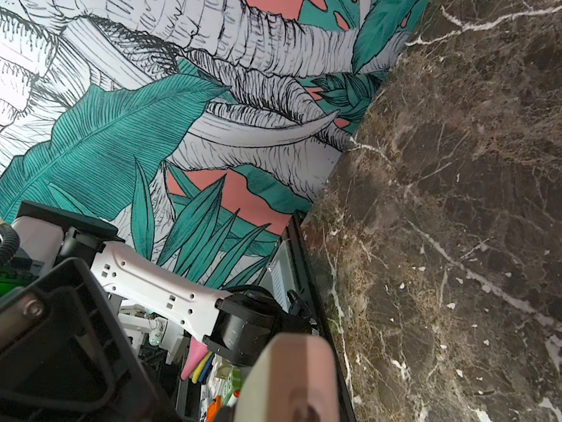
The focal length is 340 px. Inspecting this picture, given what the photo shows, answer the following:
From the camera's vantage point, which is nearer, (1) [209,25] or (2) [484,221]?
(2) [484,221]

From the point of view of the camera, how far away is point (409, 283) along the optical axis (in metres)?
0.37

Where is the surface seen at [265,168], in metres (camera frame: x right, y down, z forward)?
(-0.031, -0.079, 0.712)

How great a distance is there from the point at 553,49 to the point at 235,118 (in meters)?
0.47

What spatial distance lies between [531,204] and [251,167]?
19.89 inches

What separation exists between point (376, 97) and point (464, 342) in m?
0.42

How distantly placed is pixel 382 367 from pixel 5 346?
342 mm

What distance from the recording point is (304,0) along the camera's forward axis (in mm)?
584

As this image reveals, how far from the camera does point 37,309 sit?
128 mm

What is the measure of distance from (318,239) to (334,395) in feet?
1.80

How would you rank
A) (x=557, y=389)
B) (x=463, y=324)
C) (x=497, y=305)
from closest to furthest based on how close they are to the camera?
(x=557, y=389)
(x=497, y=305)
(x=463, y=324)

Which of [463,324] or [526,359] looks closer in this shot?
[526,359]

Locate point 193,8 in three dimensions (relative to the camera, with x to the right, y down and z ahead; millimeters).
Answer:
(-144, -308, 568)

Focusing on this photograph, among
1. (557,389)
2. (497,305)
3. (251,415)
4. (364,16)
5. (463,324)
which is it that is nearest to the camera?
(251,415)

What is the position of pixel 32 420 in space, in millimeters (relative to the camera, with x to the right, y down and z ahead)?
(-72, 57, 95)

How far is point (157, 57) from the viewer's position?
593 millimetres

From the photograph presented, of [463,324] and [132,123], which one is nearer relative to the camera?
[463,324]

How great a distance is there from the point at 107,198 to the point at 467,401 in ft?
2.25

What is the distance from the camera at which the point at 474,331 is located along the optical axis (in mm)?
287

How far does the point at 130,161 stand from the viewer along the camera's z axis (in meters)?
0.67

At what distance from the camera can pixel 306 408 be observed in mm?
64

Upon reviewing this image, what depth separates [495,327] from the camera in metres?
0.27

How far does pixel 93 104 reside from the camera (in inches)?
24.29
